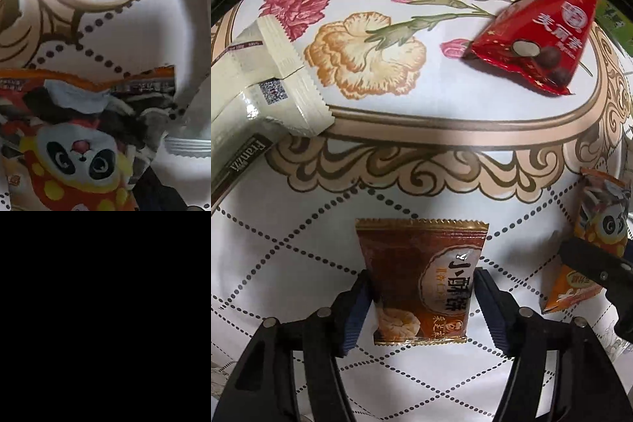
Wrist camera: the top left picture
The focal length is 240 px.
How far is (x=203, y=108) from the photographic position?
77 millimetres

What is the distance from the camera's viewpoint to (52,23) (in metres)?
0.07

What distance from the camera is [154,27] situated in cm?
7.1

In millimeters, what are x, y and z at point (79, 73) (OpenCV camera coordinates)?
(-8, -10, 77)

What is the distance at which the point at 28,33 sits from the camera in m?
0.07

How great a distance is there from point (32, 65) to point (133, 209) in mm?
67

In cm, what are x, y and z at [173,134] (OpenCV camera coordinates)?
(2.4, 1.0, 8.3)

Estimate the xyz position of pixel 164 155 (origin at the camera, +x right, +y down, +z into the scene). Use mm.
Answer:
(22, 18, 87)

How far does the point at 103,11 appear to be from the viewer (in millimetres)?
69

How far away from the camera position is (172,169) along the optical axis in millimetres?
89

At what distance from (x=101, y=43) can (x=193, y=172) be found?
0.197ft

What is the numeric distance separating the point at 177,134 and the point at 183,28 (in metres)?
0.04

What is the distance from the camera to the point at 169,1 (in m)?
0.07

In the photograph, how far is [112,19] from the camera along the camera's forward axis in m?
0.07

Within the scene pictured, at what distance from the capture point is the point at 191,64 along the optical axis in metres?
0.07
